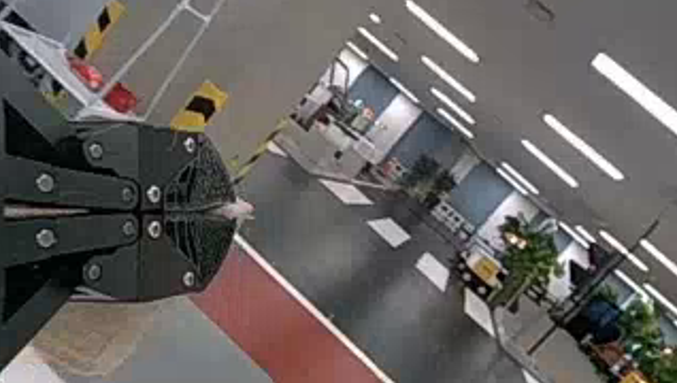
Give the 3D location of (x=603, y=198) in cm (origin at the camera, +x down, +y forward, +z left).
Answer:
(11.6, 706.2, -430.2)

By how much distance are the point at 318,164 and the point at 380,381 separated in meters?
4.742

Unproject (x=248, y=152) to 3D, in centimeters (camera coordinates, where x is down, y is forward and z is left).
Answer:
(-22.6, 276.9, 51.6)

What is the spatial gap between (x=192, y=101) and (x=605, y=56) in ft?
9.847

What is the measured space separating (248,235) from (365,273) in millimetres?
1555

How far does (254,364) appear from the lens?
205.2cm

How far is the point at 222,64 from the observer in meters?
2.140

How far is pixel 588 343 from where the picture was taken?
954.1cm

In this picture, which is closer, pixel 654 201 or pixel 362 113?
pixel 654 201

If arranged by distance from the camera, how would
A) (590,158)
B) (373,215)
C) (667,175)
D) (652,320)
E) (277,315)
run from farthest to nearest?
(652,320), (373,215), (590,158), (667,175), (277,315)

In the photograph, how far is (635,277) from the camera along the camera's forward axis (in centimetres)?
935.4

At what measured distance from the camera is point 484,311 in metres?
7.357

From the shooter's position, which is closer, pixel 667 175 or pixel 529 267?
pixel 667 175

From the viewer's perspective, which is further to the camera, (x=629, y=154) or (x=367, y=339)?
(x=629, y=154)

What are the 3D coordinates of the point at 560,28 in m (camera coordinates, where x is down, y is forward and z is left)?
(-1.311, 3.569, -1.785)

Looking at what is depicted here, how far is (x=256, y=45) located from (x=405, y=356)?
238.5 centimetres

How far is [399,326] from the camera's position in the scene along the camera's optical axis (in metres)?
3.833

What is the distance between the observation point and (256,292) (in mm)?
2630

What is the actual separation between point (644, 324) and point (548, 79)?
24.405 feet

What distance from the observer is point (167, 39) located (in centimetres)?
220.6

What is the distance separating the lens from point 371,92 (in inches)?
377.96

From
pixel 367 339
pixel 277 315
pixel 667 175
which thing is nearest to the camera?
pixel 277 315

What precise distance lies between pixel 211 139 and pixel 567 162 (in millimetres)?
6270
